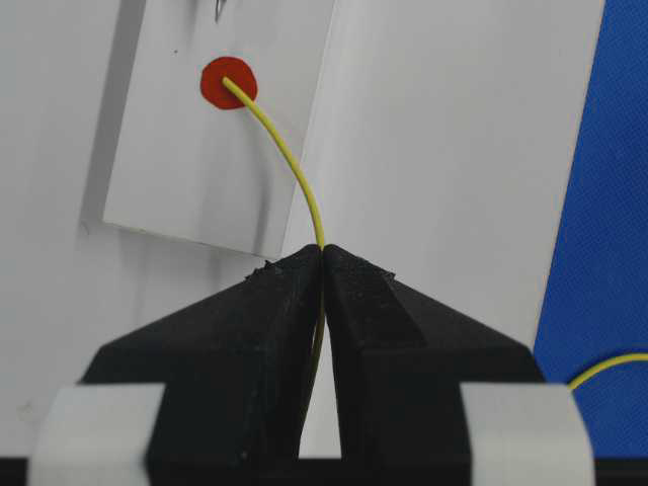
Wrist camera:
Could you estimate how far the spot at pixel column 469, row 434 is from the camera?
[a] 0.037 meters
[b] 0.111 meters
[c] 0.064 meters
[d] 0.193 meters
[c] 0.064 meters
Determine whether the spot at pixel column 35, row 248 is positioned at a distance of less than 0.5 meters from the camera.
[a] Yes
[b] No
[a] Yes
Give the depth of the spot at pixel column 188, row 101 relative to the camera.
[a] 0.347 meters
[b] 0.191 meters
[b] 0.191 meters
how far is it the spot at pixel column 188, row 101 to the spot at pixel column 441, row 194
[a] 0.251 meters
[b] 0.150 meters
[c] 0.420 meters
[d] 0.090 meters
[d] 0.090 meters
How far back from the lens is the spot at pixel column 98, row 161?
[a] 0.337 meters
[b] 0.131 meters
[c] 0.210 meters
[c] 0.210 meters
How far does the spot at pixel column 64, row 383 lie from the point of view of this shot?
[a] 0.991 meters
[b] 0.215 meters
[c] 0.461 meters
[b] 0.215 meters
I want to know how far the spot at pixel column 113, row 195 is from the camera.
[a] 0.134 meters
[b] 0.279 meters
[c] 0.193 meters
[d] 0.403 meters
[c] 0.193 meters
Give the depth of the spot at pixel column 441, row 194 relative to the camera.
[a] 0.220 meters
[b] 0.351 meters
[a] 0.220 meters
